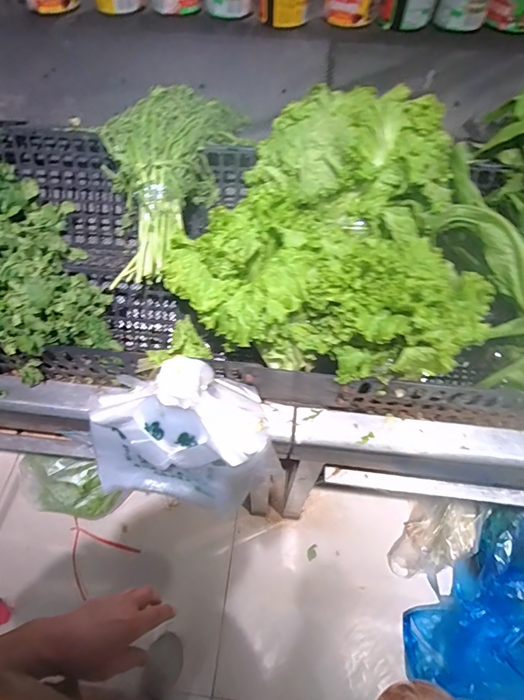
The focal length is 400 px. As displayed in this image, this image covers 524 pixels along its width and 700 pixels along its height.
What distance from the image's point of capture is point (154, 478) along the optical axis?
0.771m

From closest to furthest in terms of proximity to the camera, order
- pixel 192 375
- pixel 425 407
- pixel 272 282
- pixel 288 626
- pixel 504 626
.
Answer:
pixel 272 282, pixel 192 375, pixel 425 407, pixel 504 626, pixel 288 626

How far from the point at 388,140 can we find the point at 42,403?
0.667m

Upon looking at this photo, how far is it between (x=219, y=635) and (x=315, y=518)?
0.460 metres

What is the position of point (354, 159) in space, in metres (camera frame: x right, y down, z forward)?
(0.121, -0.247, 0.523)

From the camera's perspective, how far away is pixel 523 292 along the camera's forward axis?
54.3 cm

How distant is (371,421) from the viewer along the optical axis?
2.159 feet

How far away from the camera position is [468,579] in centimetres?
121.3

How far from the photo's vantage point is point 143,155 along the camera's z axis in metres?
0.598

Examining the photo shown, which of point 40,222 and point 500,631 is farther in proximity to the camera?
point 500,631

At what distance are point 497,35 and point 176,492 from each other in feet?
3.569

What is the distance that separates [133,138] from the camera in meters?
0.611

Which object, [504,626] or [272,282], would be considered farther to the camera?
[504,626]

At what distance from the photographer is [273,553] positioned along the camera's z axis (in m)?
1.343

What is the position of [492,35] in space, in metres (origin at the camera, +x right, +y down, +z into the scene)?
(0.446, -0.609, 0.778)

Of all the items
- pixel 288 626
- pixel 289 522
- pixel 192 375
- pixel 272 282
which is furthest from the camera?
pixel 289 522

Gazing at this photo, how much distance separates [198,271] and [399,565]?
4.041ft

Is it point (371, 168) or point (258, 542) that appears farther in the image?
point (258, 542)

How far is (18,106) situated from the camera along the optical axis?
0.784 meters

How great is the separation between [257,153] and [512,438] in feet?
1.980

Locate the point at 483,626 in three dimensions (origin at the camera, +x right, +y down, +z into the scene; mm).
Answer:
(600, 748, 1088)

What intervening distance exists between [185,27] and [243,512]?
1340 mm

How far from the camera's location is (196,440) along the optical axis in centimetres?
62.5
